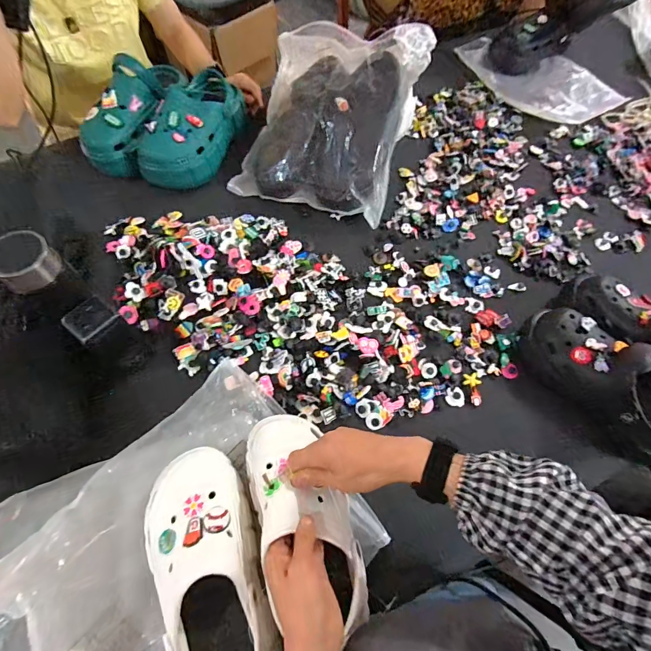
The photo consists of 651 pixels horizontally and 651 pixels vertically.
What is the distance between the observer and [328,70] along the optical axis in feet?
2.108

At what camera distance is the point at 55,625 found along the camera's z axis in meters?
0.386

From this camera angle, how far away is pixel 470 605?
39.5 cm

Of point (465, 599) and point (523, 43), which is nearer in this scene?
point (465, 599)

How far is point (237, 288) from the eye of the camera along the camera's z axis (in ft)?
2.054

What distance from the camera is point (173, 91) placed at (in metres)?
0.686

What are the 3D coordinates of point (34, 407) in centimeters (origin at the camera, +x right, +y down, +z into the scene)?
(-40.6, 11.4, 53.3)

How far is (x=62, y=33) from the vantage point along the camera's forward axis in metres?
0.704

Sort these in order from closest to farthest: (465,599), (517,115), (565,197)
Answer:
(465,599) < (565,197) < (517,115)

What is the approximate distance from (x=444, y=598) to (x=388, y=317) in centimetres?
36.4

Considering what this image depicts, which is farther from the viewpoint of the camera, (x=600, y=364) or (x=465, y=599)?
(x=600, y=364)

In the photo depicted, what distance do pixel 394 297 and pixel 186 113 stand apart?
49.4 cm

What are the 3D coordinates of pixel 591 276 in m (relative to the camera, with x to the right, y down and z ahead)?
(0.416, -0.077, 0.597)

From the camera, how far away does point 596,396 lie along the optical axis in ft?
1.727

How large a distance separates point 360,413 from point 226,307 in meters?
0.263

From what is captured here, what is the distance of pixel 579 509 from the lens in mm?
308

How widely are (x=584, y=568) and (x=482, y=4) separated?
107.5 cm

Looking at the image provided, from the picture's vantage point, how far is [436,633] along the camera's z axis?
358 mm

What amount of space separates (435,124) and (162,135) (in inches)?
21.87

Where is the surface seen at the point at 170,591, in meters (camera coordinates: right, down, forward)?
(-0.152, 0.262, 0.376)

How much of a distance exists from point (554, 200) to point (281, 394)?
2.138 feet

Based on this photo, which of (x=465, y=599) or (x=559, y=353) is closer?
(x=465, y=599)

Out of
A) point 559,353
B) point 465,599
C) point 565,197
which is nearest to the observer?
point 465,599
